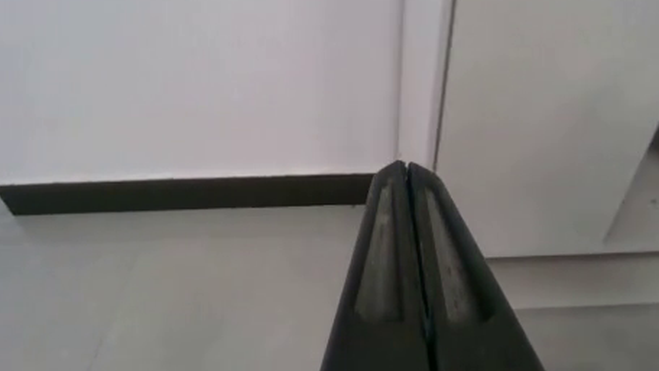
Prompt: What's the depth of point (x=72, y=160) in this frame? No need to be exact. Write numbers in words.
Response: Seventy-six centimetres

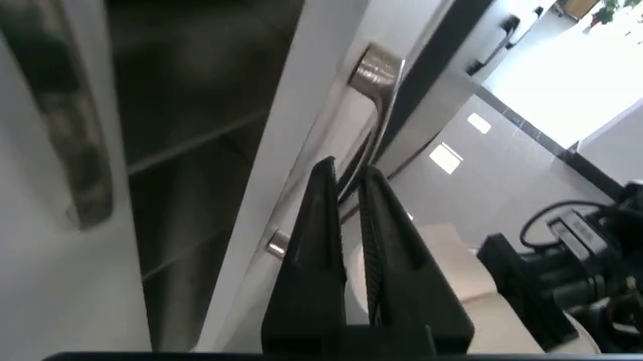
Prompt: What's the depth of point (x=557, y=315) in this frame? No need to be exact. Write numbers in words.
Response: Thirty centimetres

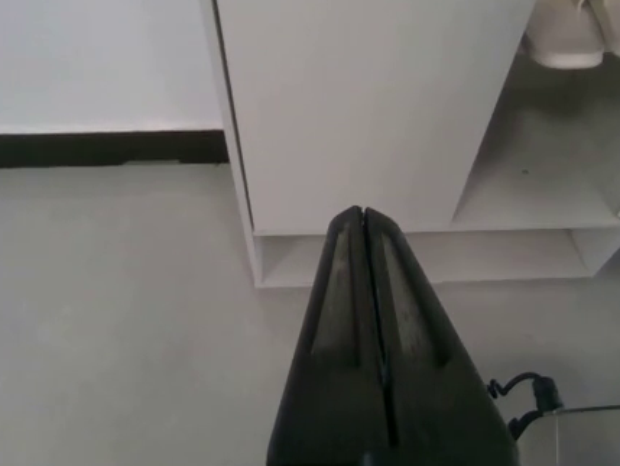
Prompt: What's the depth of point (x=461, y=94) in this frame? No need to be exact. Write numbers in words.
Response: Forty-one centimetres

